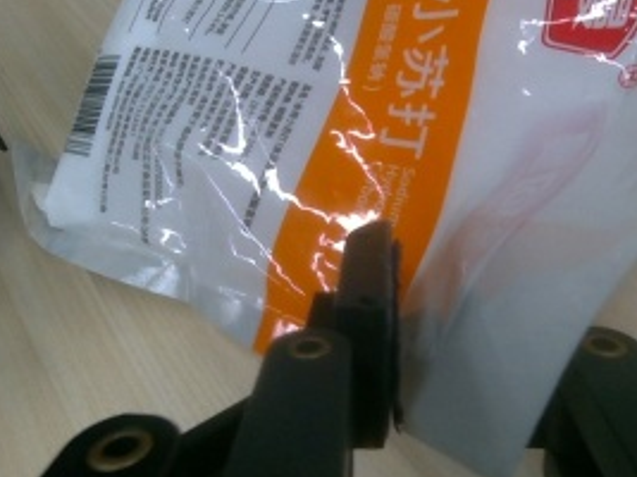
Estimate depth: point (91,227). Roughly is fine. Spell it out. One hundred sixty millimetres
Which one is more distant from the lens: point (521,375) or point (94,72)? Point (94,72)
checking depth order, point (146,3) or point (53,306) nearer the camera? Point (146,3)
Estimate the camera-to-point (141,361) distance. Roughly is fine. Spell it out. One hundred sixty-five millimetres
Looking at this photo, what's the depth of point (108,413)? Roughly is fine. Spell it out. One hundred sixty-five millimetres
